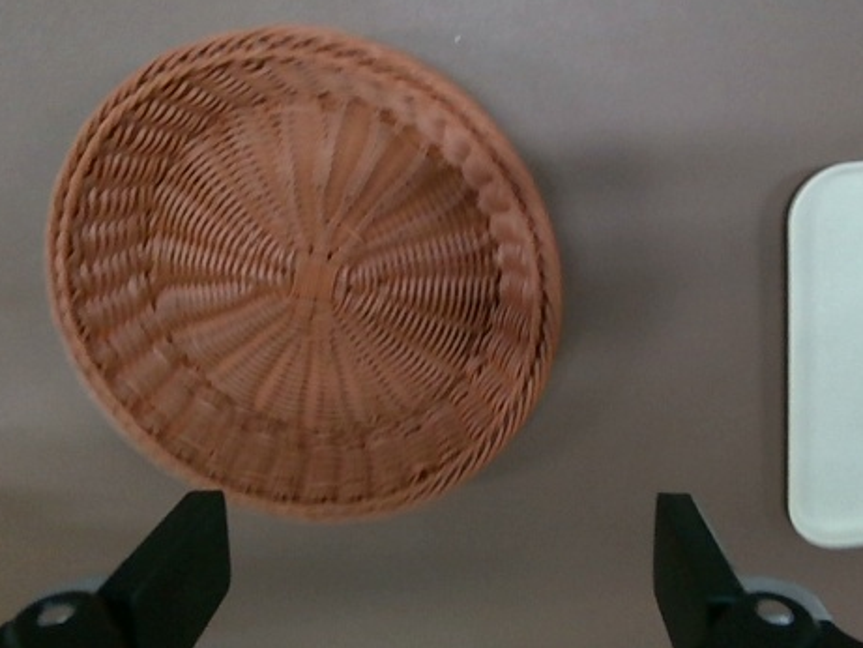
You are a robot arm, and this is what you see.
Q: What is the two-direction offset between the gripper axis and the basket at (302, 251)? No need to be exact.
A: 11 cm to the left, then 2 cm up
Q: How far in the gripper's pointing direction does the basket lie beyond the fingertips? No need to be exact.
A: around 28 cm
